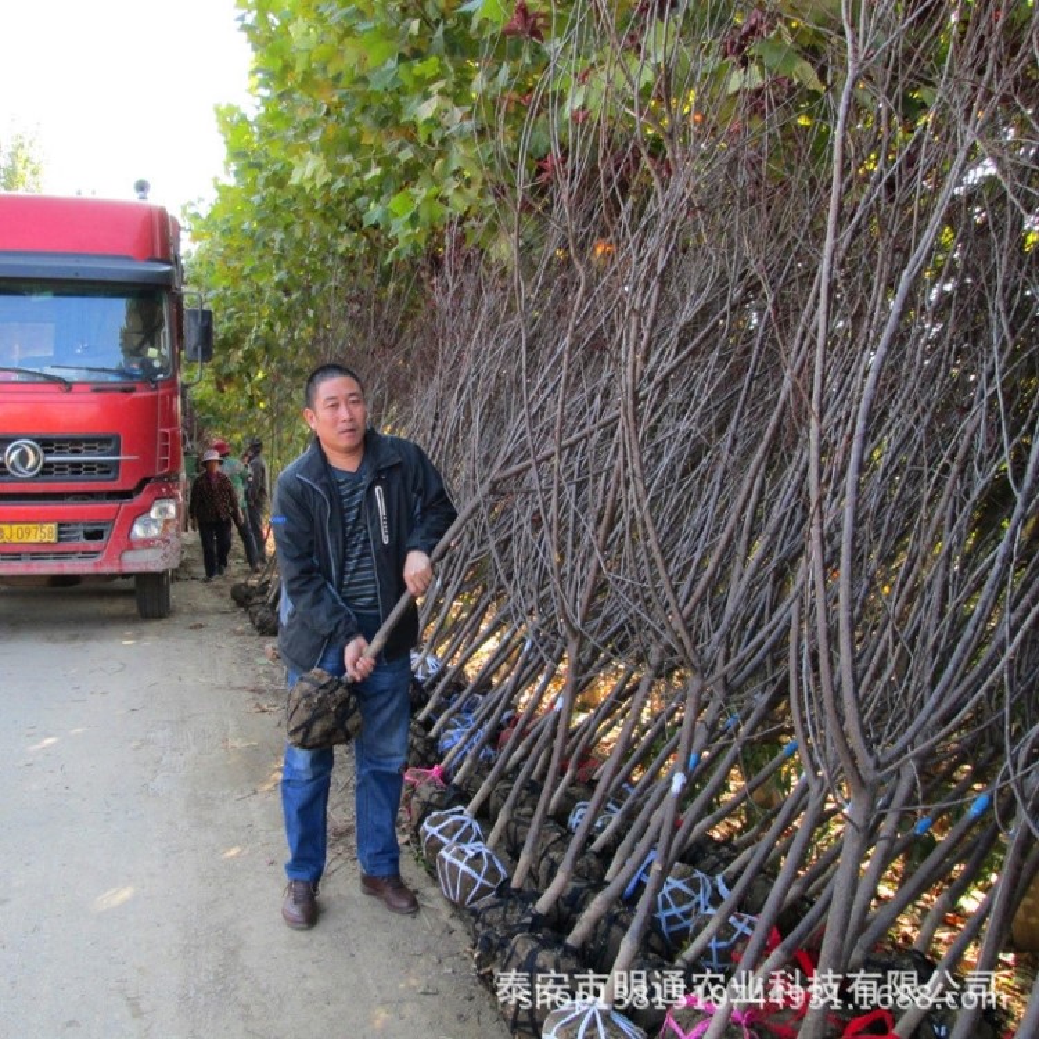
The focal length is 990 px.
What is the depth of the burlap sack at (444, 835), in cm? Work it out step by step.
Endpoints: (419, 850), (476, 821)
True size ≈ 24.5 cm
Apparent size = √((476 - 419)² + (850 - 821)²) = 64 px
Depth = focal length × true size / apparent size = 990 × 24.5 / 64 = 379.0 cm
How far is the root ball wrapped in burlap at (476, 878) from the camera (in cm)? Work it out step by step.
Endpoints: (436, 874), (507, 874)
True size ≈ 25.2 cm
Apparent size = 507 - 436 = 71 px
Depth = focal length × true size / apparent size = 990 × 25.2 / 71 = 351.4 cm
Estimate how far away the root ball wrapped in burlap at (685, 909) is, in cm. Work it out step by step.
Endpoints: (705, 874), (662, 935)
True size ≈ 23.8 cm
Apparent size = √((705 - 662)² + (935 - 874)²) = 75 px
Depth = focal length × true size / apparent size = 990 × 23.8 / 75 = 314.2 cm
